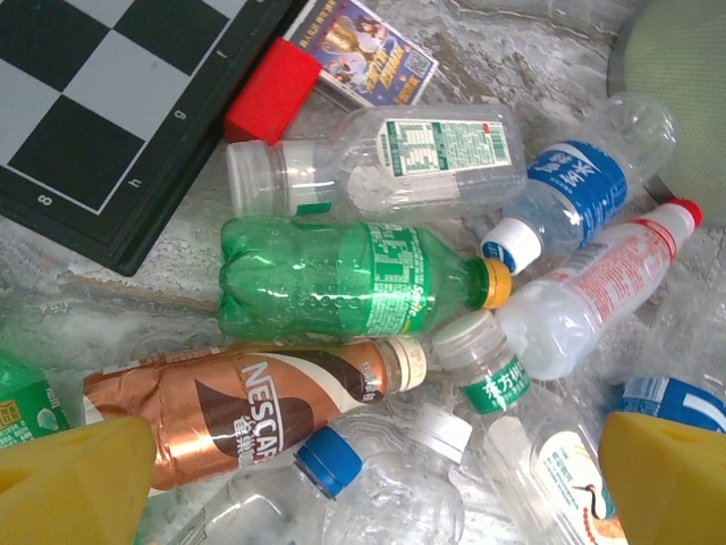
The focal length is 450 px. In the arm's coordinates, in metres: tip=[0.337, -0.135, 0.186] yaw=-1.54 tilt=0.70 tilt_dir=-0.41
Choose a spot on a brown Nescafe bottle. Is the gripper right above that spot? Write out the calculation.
Brown Nescafe bottle: pixel (225, 408)
Spot straight below the gripper: (287, 393)
Offset right in the image ~ -0.026 m
Offset up in the image ~ -0.005 m
Image right, in the arm's axes = (cos(yaw), sin(yaw)) = (cos(-1.54), sin(-1.54)) = (0.031, -1.000)
Image up, in the arm's axes = (-sin(yaw), cos(yaw)) = (1.000, 0.031)
Move = offset right * image right + offset up * image up = -0.026 * (0.031, -1.000) + (-0.005) * (1.000, 0.031) = (-0.006, 0.026) m
New position = tip + move = (0.337, -0.135) + (-0.006, 0.026) = (0.331, -0.109) m
Distance to move = sqrt((-0.006)**2 + 0.026**2) = 0.027 m
Lined up (within 0.02 m)? 0.027 >= 0.02, so no
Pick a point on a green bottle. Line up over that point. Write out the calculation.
Green bottle: pixel (336, 281)
Spot straight below the gripper: (287, 393)
Offset right in the image ~ 0.022 m
Offset up in the image ~ 0.051 m
Image right, in the arm's axes = (cos(yaw), sin(yaw)) = (cos(-1.54), sin(-1.54)) = (0.031, -1.000)
Image up, in the arm's axes = (-sin(yaw), cos(yaw)) = (1.000, 0.031)
Move = offset right * image right + offset up * image up = 0.022 * (0.031, -1.000) + 0.051 * (1.000, 0.031) = (0.052, -0.020) m
New position = tip + move = (0.337, -0.135) + (0.052, -0.020) = (0.389, -0.155) m
Distance to move = sqrt(0.052**2 + (-0.020)**2) = 0.056 m
Lined up before moving (within 0.02 m)? 0.056 >= 0.02, so no
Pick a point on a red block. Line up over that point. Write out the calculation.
Red block: pixel (270, 99)
Spot straight below the gripper: (287, 393)
Offset right in the image ~ -0.011 m
Offset up in the image ~ 0.152 m
Image right, in the arm's axes = (cos(yaw), sin(yaw)) = (cos(-1.54), sin(-1.54)) = (0.031, -1.000)
Image up, in the arm's axes = (-sin(yaw), cos(yaw)) = (1.000, 0.031)
Move = offset right * image right + offset up * image up = -0.011 * (0.031, -1.000) + 0.152 * (1.000, 0.031) = (0.152, 0.016) m
New position = tip + move = (0.337, -0.135) + (0.152, 0.016) = (0.489, -0.119) m
Distance to move = sqrt(0.152**2 + 0.016**2) = 0.153 m
Lined up before moving (within 0.02 m)? 0.153 >= 0.02, so no
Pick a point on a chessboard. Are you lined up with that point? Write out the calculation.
Chessboard: pixel (117, 87)
Spot straight below the gripper: (287, 393)
Offset right in the image ~ -0.083 m
Offset up in the image ~ 0.139 m
Image right, in the arm's axes = (cos(yaw), sin(yaw)) = (cos(-1.54), sin(-1.54)) = (0.031, -1.000)
Image up, in the arm's axes = (-sin(yaw), cos(yaw)) = (1.000, 0.031)
Move = offset right * image right + offset up * image up = -0.083 * (0.031, -1.000) + 0.139 * (1.000, 0.031) = (0.136, 0.087) m
New position = tip + move = (0.337, -0.135) + (0.136, 0.087) = (0.473, -0.048) m
Distance to move = sqrt(0.136**2 + 0.087**2) = 0.161 m
Lined up (within 0.02 m)? 0.161 >= 0.02, so no
